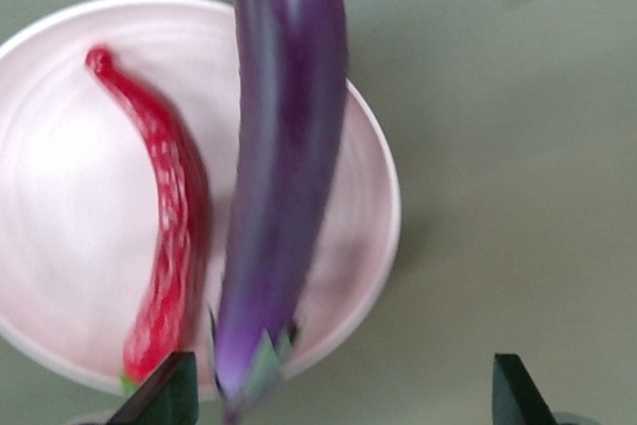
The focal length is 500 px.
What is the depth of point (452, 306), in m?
0.305
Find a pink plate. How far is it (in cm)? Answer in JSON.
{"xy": [40, 195], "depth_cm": 23.5}
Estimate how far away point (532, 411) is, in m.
0.117
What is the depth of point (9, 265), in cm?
23.3
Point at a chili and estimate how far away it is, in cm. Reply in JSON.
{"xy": [167, 208], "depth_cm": 23.3}
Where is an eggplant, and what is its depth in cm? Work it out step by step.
Position in the image: (283, 142)
Opposite edges: (239, 150), (339, 154)
Size in the image = sqrt((339 - 239)^2 + (154 - 150)^2) = 100 px
True size ≈ 3.9 cm
Depth = focal length * true size / size in the image = 500 * 3.9 / 100 = 19.5 cm
